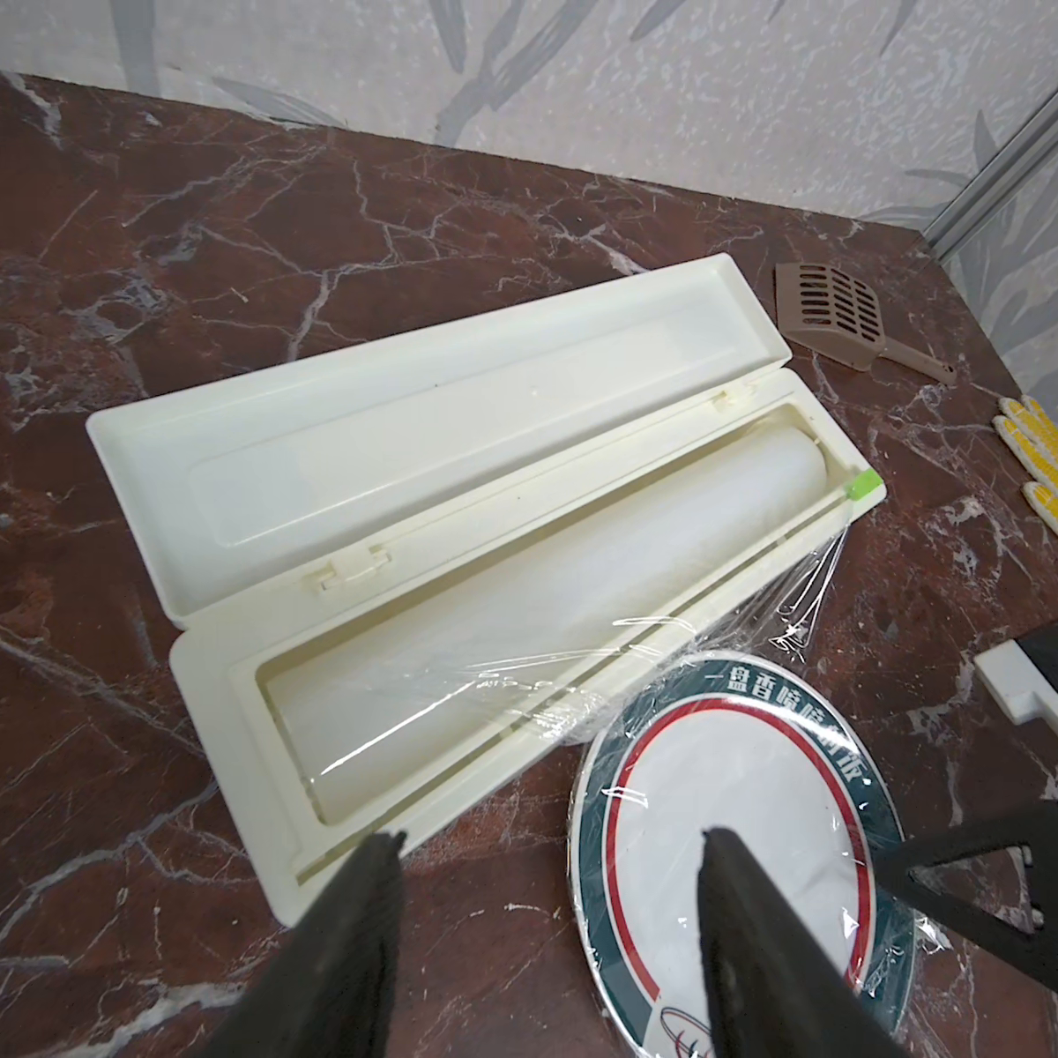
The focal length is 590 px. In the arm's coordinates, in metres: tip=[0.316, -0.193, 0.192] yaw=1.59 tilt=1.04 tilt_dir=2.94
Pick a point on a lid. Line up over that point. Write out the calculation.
Lid: at (261, 468)
Going straight down, the gripper lands at: (395, 883)
Gap right in the image ≈ -0.075 m
Gap up in the image ≈ 0.124 m
Image right, in the arm's axes = (cos(yaw), sin(yaw)) = (cos(1.59), sin(1.59)) = (-0.019, 1.000)
Image up, in the arm's axes = (-sin(yaw), cos(yaw)) = (-1.000, -0.019)
Move = gap right × image right + gap up × image up = -0.075 × (-0.019, 1.000) + 0.124 × (-1.000, -0.019) = (-0.123, -0.077) m
Target = tip + move = (0.316, -0.193) + (-0.123, -0.077) = (0.193, -0.270) m
Distance to move = √((-0.123)² + (-0.077)²) = 0.145 m
Already lined up (within 0.02 m)? 0.145 ≥ 0.02, so no
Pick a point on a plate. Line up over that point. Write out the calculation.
Plate: at (731, 747)
Going straight down, the gripper lands at: (395, 883)
Gap right in the image ≈ 0.165 m
Gap up in the image ≈ 0.059 m
Image right, in the arm's axes = (cos(yaw), sin(yaw)) = (cos(1.59), sin(1.59)) = (-0.019, 1.000)
Image up, in the arm's axes = (-sin(yaw), cos(yaw)) = (-1.000, -0.019)
Move = gap right × image right + gap up × image up = 0.165 × (-0.019, 1.000) + 0.059 × (-1.000, -0.019) = (-0.062, 0.164) m
Target = tip + move = (0.316, -0.193) + (-0.062, 0.164) = (0.254, -0.029) m
Distance to move = √((-0.062)² + 0.164²) = 0.175 m
Already lined up (within 0.02 m)? 0.175 ≥ 0.02, so no
